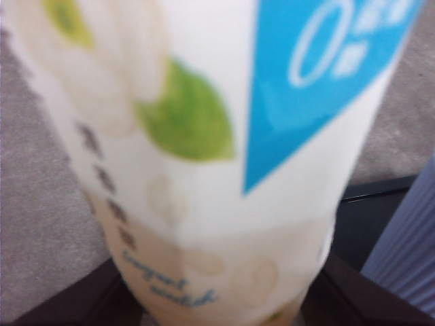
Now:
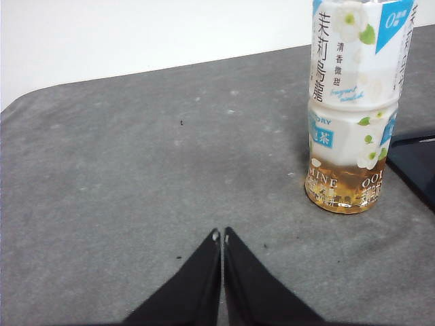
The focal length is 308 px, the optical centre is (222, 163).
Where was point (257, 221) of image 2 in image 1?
out of view
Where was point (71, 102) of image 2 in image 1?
out of view
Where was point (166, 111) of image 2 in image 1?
out of view
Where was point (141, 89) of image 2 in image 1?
out of view
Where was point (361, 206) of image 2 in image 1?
out of view
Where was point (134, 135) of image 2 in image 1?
out of view
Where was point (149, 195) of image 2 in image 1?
out of view
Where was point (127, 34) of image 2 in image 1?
out of view
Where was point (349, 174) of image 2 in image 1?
out of view
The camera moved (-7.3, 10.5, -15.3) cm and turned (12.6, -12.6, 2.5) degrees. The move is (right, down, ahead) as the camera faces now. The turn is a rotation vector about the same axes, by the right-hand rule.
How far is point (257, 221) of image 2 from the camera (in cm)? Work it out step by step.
In image 1: out of view, so can't triangulate
Depth: about 27.4 cm
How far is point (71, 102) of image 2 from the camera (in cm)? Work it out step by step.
In image 1: out of view, so can't triangulate
Depth: about 57.4 cm
